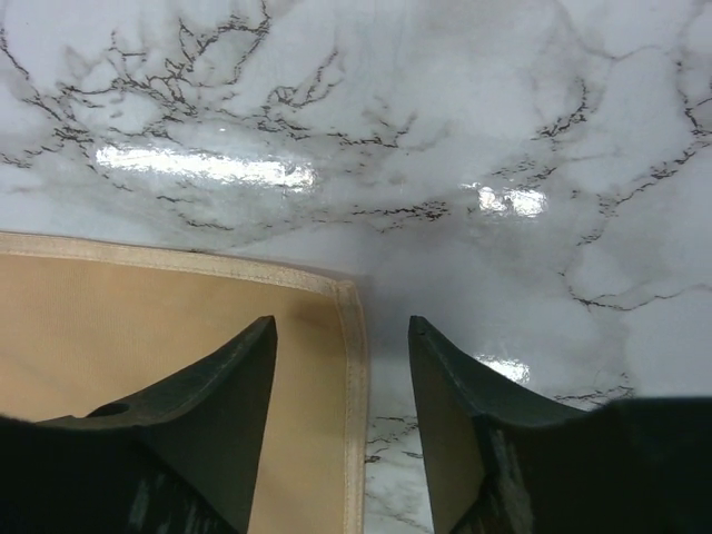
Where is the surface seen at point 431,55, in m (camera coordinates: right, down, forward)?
(0.022, -0.066, 0.134)

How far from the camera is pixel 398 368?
0.532 feet

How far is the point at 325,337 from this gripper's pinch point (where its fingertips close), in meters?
0.02

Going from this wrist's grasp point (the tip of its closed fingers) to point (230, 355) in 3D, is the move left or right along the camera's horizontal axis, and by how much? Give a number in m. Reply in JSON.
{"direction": "left", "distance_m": 0.025}

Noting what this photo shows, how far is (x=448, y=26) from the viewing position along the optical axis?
0.431 ft

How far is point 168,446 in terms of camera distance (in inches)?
2.64

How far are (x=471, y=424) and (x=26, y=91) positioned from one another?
0.18 metres

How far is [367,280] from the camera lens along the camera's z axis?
15.5 cm

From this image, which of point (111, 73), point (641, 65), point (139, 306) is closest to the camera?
point (641, 65)

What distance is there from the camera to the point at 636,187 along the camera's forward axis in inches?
5.36

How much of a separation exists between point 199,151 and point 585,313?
0.14m

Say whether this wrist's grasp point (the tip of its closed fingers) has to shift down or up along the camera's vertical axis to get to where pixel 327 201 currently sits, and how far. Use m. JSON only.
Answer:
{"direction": "up", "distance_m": 0.043}

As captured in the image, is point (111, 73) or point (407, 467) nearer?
point (111, 73)

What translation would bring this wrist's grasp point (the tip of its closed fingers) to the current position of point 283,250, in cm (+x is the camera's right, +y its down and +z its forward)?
(-2.1, -2.6, 0.7)

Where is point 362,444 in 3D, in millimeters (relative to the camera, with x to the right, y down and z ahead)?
(1, 69, 172)

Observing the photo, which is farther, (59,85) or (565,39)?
(59,85)

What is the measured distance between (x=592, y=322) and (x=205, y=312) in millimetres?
140

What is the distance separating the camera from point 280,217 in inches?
6.04

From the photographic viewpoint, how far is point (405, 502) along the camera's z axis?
0.18 metres

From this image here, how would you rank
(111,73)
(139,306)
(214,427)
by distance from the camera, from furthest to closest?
1. (139,306)
2. (111,73)
3. (214,427)

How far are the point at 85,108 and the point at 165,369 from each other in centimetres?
10.2

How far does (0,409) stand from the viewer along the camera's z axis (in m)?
0.19

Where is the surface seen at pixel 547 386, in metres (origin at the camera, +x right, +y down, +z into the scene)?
(0.068, 0.042, 0.157)

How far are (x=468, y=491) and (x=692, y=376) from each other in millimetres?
123

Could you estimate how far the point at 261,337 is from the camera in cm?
12.9

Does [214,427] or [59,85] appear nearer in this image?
[214,427]

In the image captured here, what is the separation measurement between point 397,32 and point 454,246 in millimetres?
70
